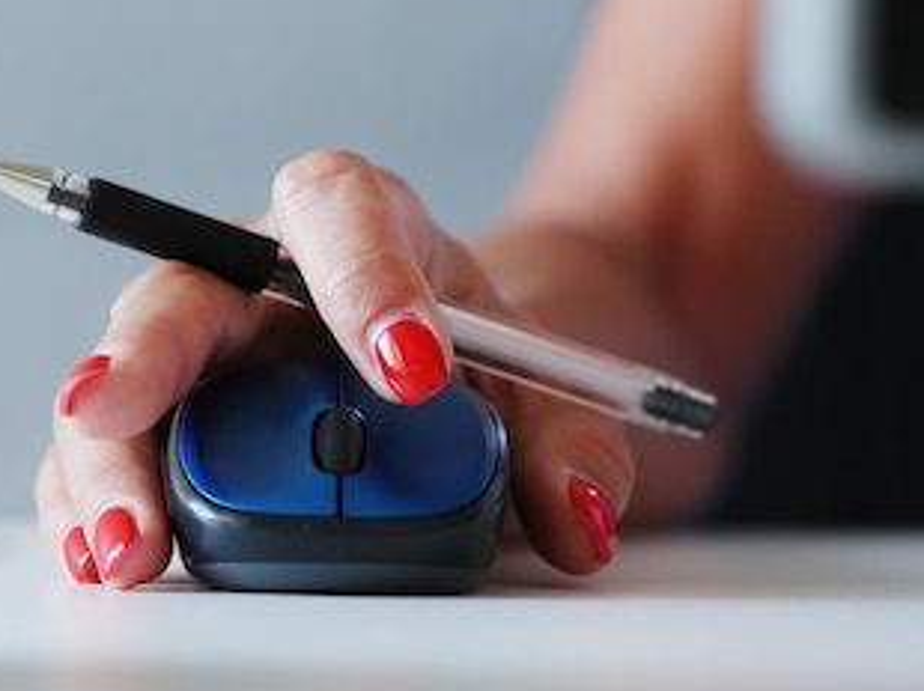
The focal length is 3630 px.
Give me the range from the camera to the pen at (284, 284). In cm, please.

Roughly 67.5cm.

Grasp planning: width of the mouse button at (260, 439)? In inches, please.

1.0in wide.

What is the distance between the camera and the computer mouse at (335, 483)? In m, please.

The computer mouse at (335, 483) sits about 0.613m away.

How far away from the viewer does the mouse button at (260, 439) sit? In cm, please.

Close to 61.9cm.

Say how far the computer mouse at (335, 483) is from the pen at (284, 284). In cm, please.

About 7.2cm.

